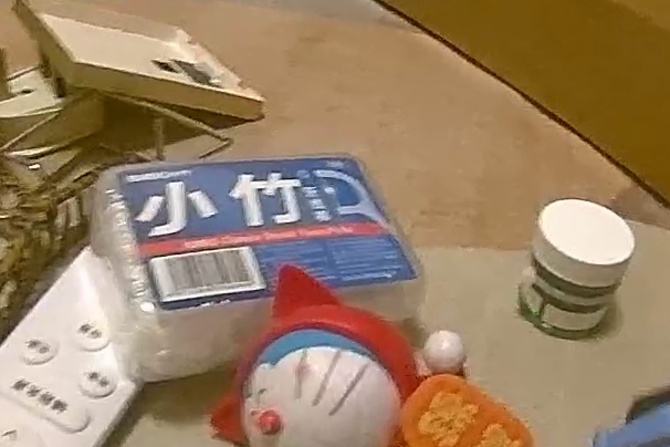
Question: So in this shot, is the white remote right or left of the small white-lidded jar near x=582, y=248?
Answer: left

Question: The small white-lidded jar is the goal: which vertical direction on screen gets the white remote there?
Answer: up

